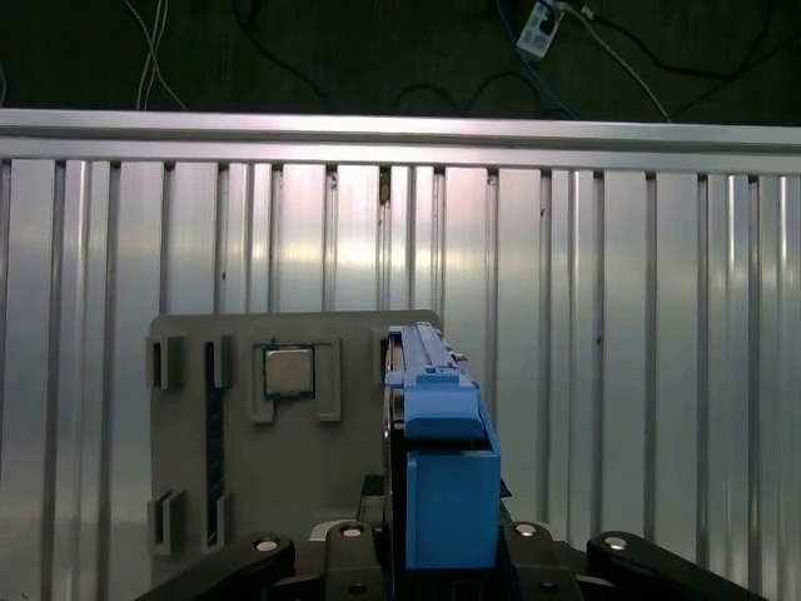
> Give me the signed offset of the chip from the camera along each of the axes x right, y down, z forward, in m.
(-0.076, 0.047, 0.346)
> Assuming the axes x right, y down, z forward, what is the location of the disk in m relative to the camera?
(0.011, 0.043, 0.110)
